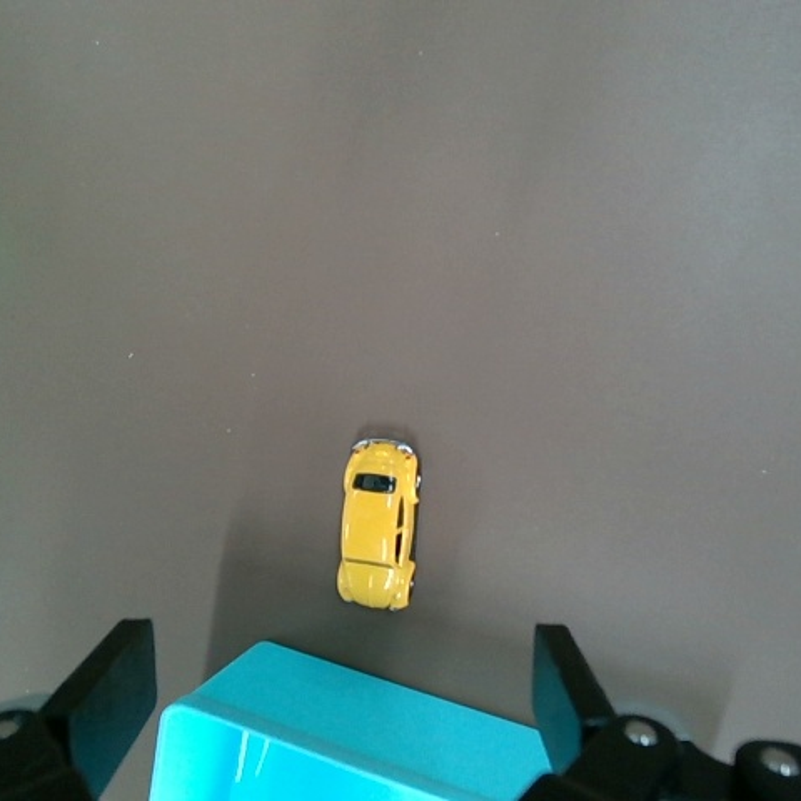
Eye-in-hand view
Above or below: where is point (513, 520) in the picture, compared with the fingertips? above
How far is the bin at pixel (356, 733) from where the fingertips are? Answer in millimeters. around 230 millimeters
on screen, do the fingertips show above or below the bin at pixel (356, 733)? above
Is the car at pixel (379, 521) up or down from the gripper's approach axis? down
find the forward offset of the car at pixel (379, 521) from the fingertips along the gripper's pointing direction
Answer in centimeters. around 22 centimeters
